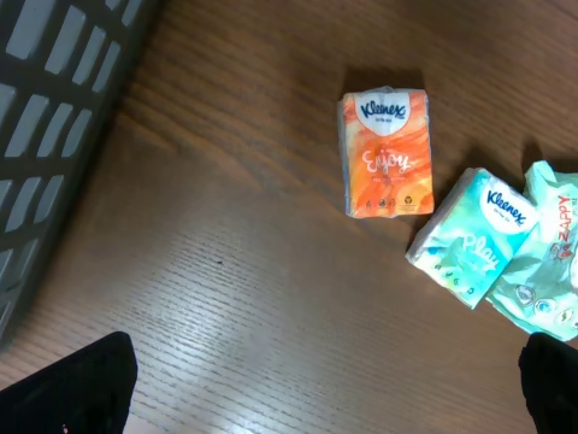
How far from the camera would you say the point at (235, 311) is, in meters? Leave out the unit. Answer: 0.266
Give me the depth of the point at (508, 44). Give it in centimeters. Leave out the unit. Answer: 24.8
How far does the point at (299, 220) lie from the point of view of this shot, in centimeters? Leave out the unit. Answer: 26.0
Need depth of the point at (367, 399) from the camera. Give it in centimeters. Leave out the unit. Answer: 27.2
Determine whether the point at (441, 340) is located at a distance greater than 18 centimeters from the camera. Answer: yes
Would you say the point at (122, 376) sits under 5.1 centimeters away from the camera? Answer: no
